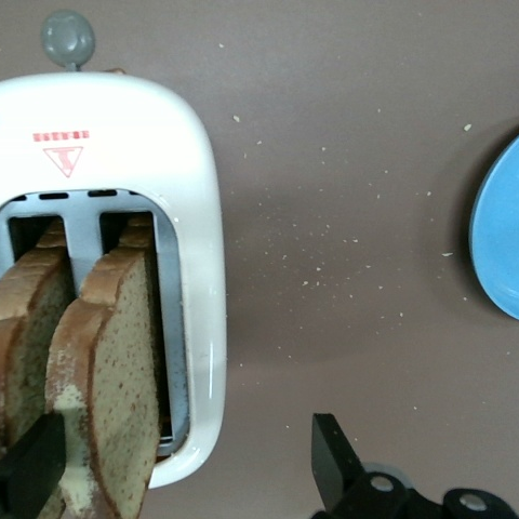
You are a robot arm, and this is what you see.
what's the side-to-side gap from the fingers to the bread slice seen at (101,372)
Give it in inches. left 1.2 inches
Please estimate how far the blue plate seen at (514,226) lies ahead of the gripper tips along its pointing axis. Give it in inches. roughly 8.5 inches
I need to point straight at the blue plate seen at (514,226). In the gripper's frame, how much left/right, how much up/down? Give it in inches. right 10.9 inches, up 3.0 inches
